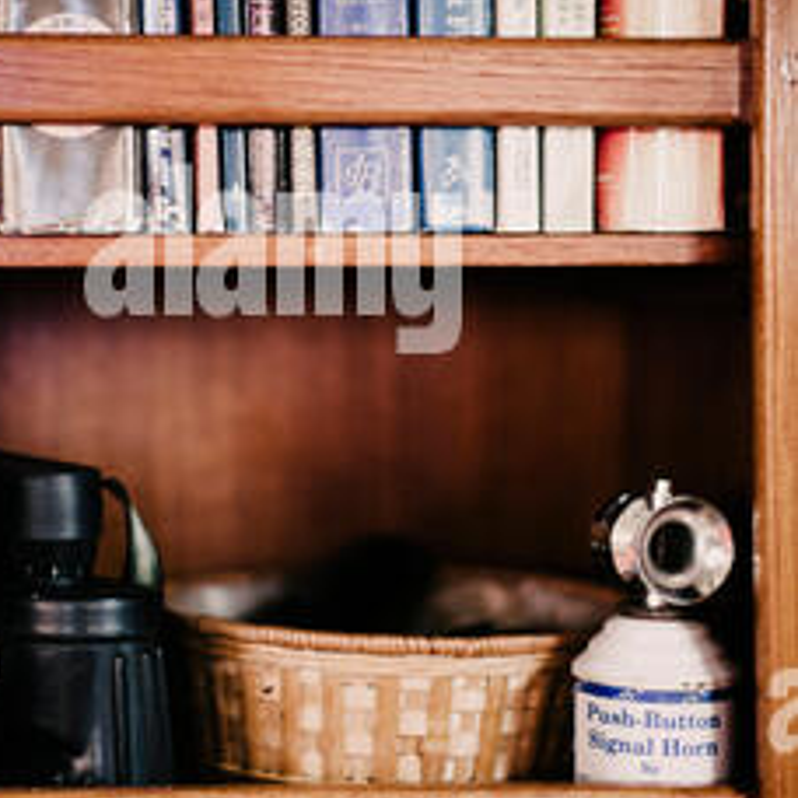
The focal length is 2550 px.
Q1. The black cylindrical object is how far from the camera in metres? Round it.
A1. 0.96

Q2. Compute the norm of the vector from the woven wicker basket at [379, 733] to the black cylindrical object at [47, 670]. In metres, please. Round it.
A2. 0.13

